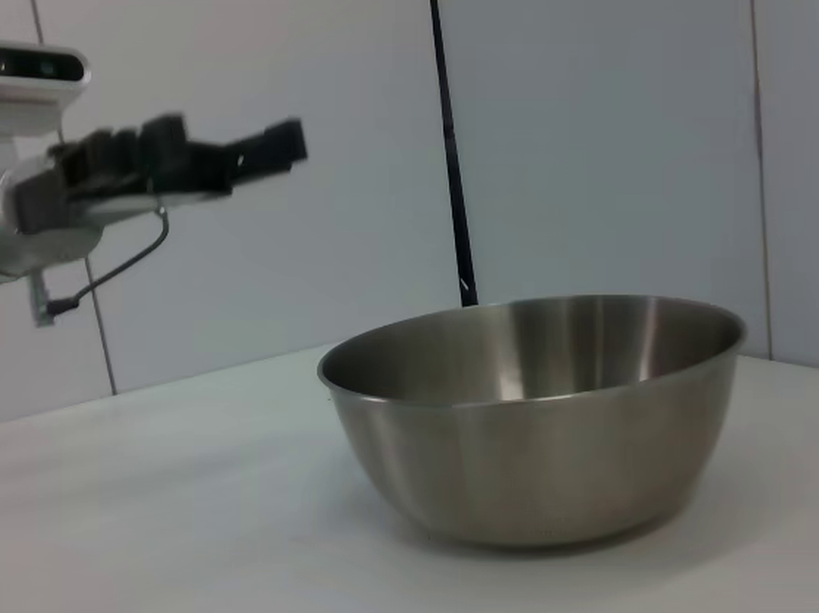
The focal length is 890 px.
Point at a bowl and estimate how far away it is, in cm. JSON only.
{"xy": [536, 423], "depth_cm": 39.4}
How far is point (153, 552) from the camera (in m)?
0.514
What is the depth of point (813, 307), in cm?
65.4
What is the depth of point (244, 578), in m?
0.463
